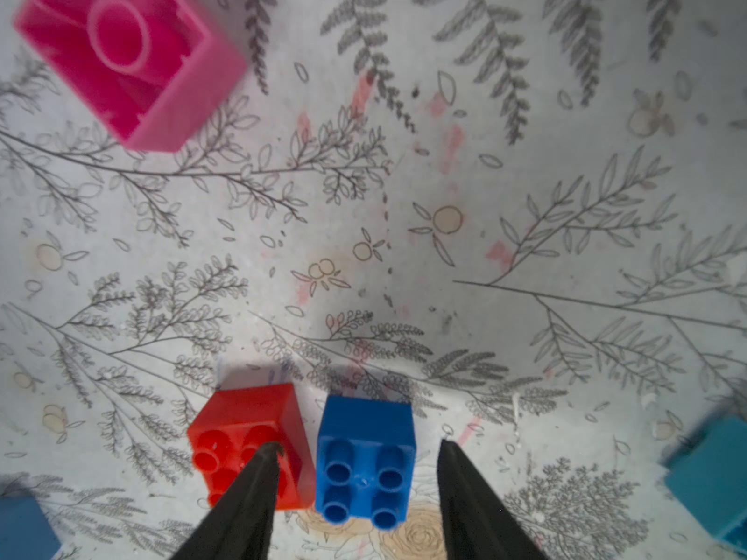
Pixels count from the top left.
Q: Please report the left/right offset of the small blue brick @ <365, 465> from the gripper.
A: 2 millimetres to the right
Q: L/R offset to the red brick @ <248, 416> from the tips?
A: 37 millimetres to the left
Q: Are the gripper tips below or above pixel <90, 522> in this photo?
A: above
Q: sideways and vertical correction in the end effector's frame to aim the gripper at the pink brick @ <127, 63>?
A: 53 millimetres to the left; 97 millimetres up
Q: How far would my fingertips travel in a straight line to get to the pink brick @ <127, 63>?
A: 113 millimetres
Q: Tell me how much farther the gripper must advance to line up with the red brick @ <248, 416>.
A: 11 millimetres
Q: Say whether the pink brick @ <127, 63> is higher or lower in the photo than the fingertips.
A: higher
